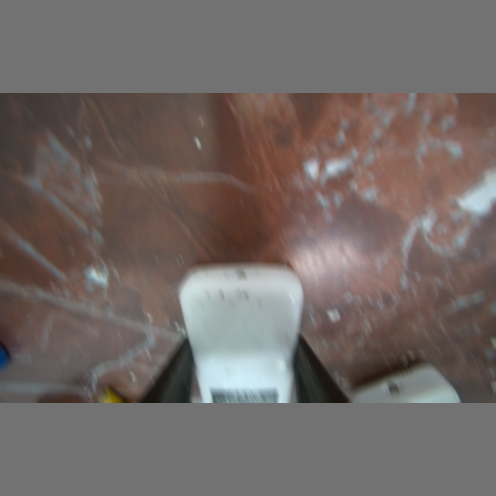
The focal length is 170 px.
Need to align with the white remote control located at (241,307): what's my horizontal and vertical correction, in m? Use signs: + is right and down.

-0.001, -0.035

